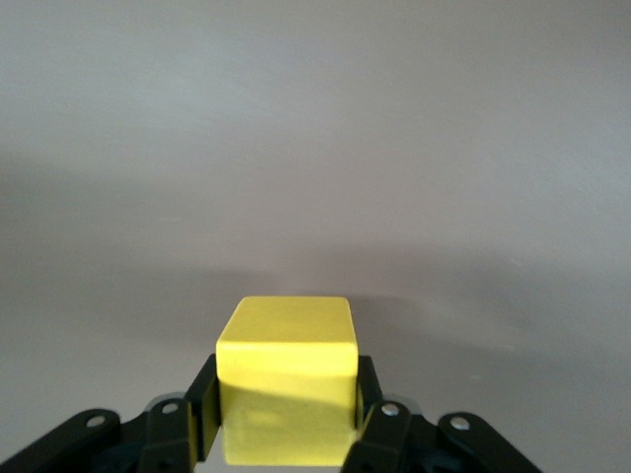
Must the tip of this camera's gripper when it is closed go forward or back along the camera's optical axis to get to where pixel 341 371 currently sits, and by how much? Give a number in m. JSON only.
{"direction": "back", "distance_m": 0.030}

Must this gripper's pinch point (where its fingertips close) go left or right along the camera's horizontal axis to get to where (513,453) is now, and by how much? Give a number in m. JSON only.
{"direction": "right", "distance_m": 0.060}

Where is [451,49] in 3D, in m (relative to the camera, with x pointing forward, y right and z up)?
(0.222, 0.078, 0.111)

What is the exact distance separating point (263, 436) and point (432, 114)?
19.4 centimetres

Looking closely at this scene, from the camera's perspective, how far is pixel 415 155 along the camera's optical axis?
23.4 cm

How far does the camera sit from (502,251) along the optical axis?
0.787ft

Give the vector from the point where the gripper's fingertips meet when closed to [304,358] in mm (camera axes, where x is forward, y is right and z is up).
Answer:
(-31, 6, 18)

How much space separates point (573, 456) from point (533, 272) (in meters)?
0.135

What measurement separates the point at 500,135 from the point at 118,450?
239 millimetres

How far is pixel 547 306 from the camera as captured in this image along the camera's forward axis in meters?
0.243

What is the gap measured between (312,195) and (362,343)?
10.4 cm

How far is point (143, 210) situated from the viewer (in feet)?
0.828

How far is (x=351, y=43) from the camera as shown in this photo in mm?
226

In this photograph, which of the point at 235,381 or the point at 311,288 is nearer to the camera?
the point at 235,381

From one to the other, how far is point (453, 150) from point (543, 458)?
0.725 ft

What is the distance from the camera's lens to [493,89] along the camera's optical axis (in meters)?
0.224

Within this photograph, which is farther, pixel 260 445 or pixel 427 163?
pixel 427 163

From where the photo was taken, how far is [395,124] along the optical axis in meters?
0.232

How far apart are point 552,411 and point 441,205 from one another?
0.161 meters

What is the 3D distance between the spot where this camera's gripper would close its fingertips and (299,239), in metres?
0.103

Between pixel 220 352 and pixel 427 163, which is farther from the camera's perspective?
pixel 427 163

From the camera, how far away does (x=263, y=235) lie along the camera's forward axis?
249 millimetres

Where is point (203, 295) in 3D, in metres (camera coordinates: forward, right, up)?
(0.259, -0.078, -0.039)

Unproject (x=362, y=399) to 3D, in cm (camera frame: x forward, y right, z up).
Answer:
(12.6, 1.5, -5.3)

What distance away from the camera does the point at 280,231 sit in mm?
248
